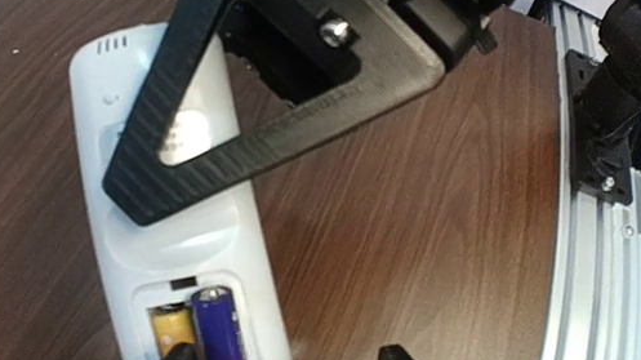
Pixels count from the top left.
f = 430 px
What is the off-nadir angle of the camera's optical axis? 32°
